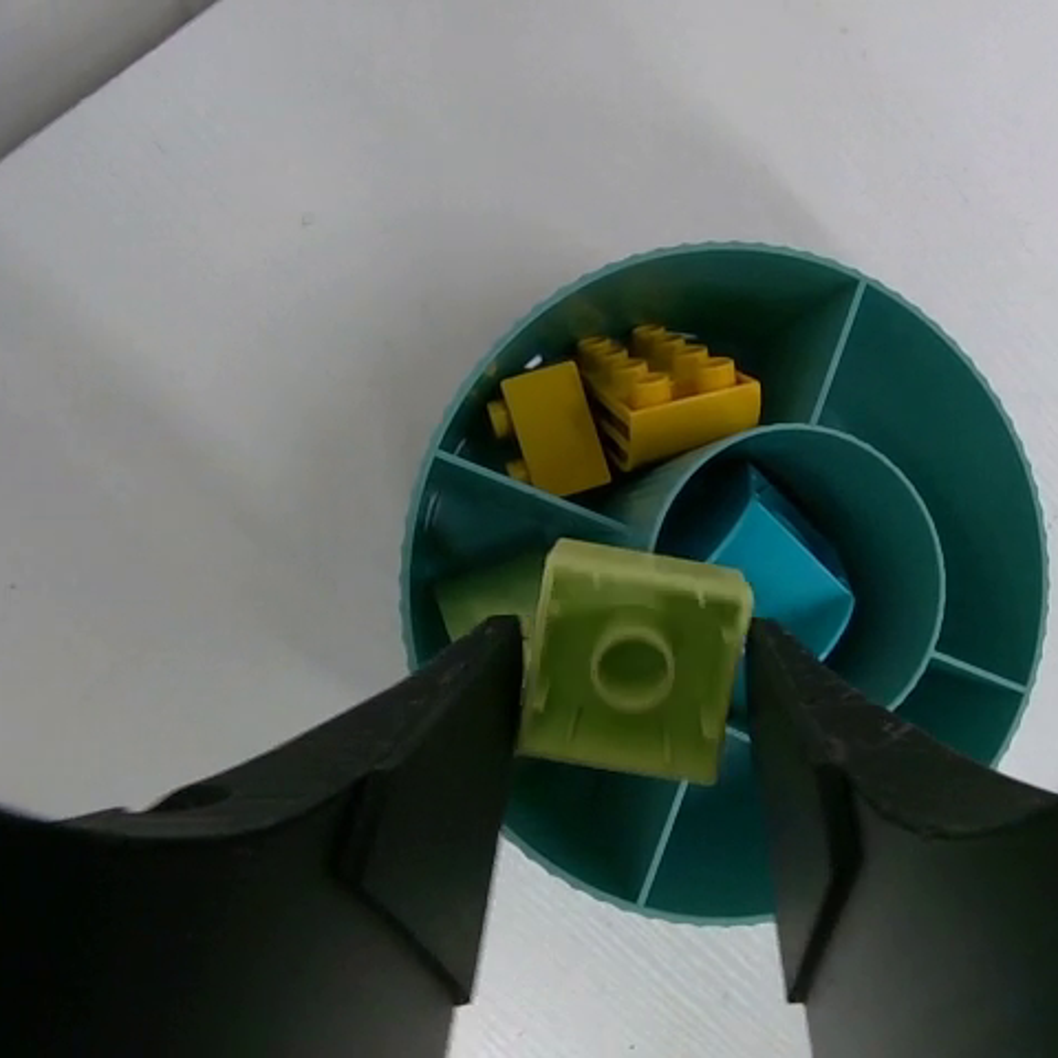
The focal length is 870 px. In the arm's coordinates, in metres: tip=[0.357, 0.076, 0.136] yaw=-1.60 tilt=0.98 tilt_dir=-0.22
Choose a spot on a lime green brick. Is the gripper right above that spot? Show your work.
Lime green brick: at (633, 657)
Going straight down, the gripper lands at: (627, 635)
Error right in the image ~ -0.002 m
Error up in the image ~ -0.003 m
Image right, in the arm's axes = (cos(yaw), sin(yaw)) = (cos(-1.60), sin(-1.60)) = (-0.029, -1.000)
Image up, in the arm's axes = (-sin(yaw), cos(yaw)) = (1.000, -0.029)
Move = error right * image right + error up * image up = -0.002 * (-0.029, -1.000) + (-0.003) * (1.000, -0.029) = (-0.003, 0.002) m
New position = tip + move = (0.357, 0.076) + (-0.003, 0.002) = (0.354, 0.078) m
Length of the move = sqrt((-0.003)**2 + 0.002**2) = 0.004 m
Lined up (within 0.02 m)? 0.004 < 0.02, so yes
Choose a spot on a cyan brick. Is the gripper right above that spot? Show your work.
Cyan brick: at (776, 560)
Going straight down, the gripper lands at: (627, 635)
Error right in the image ~ 0.036 m
Error up in the image ~ 0.014 m
Image right, in the arm's axes = (cos(yaw), sin(yaw)) = (cos(-1.60), sin(-1.60)) = (-0.029, -1.000)
Image up, in the arm's axes = (-sin(yaw), cos(yaw)) = (1.000, -0.029)
Move = error right * image right + error up * image up = 0.036 * (-0.029, -1.000) + 0.014 * (1.000, -0.029) = (0.013, -0.036) m
New position = tip + move = (0.357, 0.076) + (0.013, -0.036) = (0.370, 0.040) m
Length of the move = sqrt(0.013**2 + (-0.036)**2) = 0.038 m
Lined up (within 0.02 m)? 0.038 >= 0.02, so no
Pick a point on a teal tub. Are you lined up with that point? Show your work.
Teal tub: at (951, 422)
Going straight down, the gripper lands at: (627, 635)
Error right in the image ~ 0.093 m
Error up in the image ~ 0.050 m
Image right, in the arm's axes = (cos(yaw), sin(yaw)) = (cos(-1.60), sin(-1.60)) = (-0.029, -1.000)
Image up, in the arm's axes = (-sin(yaw), cos(yaw)) = (1.000, -0.029)
Move = error right * image right + error up * image up = 0.093 * (-0.029, -1.000) + 0.050 * (1.000, -0.029) = (0.047, -0.094) m
New position = tip + move = (0.357, 0.076) + (0.047, -0.094) = (0.404, -0.018) m
Length of the move = sqrt(0.047**2 + (-0.094)**2) = 0.105 m
Lined up (within 0.02 m)? 0.105 >= 0.02, so no
